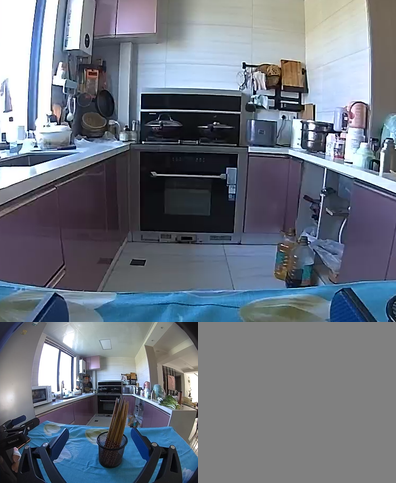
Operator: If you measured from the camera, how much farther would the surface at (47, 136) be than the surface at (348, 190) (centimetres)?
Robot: 40
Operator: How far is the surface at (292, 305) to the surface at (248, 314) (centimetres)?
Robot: 6
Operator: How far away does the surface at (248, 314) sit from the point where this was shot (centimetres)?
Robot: 36
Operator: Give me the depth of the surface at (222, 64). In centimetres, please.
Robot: 296
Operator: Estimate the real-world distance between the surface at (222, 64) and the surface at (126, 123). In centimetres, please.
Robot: 105
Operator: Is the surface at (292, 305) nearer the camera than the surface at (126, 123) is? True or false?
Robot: True
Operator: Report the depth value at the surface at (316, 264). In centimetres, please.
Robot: 180
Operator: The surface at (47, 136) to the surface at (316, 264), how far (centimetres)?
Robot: 188
